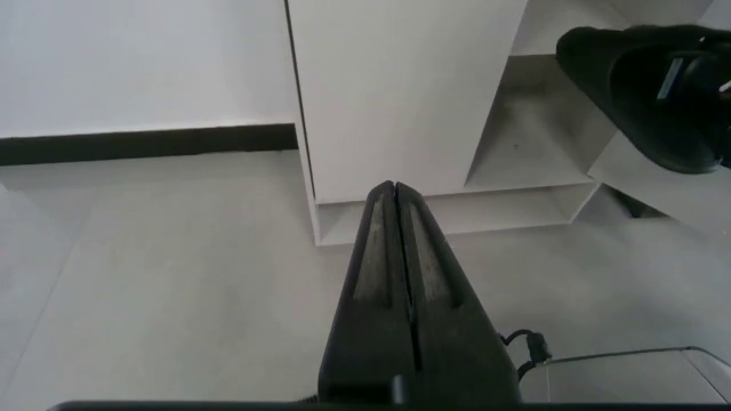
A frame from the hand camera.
Q1. distance from pixel (115, 70) to pixel (1, 190) (inches)? Format: JSON
A1. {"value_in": 12.9}

Q2. Compute the depth of pixel (1, 190) in camera coordinates. Use inches. Format: JSON
A2. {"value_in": 26.7}

Q3. Give the depth of pixel (56, 83) relative to the camera. Use inches. Format: JSON
A3. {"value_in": 24.6}

Q4. whats closer to the camera pixel (225, 254) or pixel (154, 128)
Format: JSON
A4. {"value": "pixel (225, 254)"}

